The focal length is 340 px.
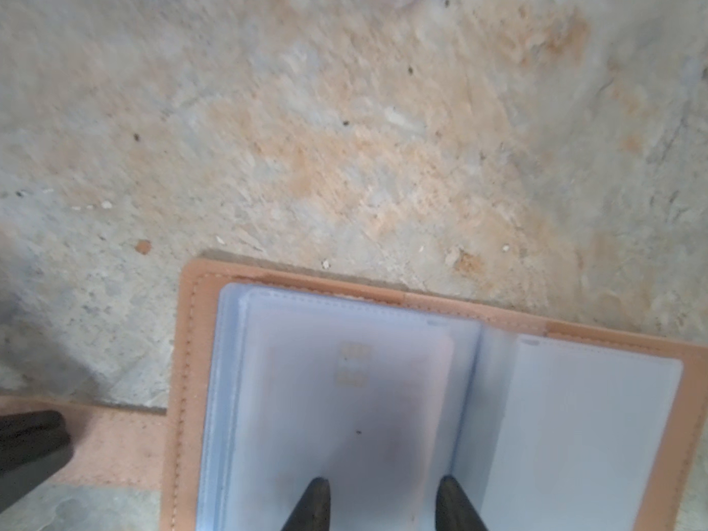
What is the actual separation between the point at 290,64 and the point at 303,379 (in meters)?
0.079

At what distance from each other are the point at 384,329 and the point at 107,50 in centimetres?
9.5

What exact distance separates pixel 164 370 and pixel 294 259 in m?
0.046

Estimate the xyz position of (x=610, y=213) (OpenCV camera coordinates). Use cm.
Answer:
(8.1, -1.5, 10.3)

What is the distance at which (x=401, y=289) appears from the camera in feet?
0.331

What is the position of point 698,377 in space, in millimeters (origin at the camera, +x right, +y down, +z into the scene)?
(122, 37, 109)

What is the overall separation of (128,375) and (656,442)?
0.565ft

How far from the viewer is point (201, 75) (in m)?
0.094

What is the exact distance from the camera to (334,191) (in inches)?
3.85

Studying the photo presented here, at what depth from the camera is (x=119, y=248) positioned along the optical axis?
0.313 ft

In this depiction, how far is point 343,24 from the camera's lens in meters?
0.095

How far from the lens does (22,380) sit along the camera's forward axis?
0.096 meters

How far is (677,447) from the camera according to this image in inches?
4.36

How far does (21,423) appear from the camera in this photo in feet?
0.294

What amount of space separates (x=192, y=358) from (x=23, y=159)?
0.060 meters

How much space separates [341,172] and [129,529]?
115mm

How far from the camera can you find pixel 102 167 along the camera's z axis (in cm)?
9.4

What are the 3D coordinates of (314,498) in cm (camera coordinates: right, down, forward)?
(-0.9, 5.3, 8.1)
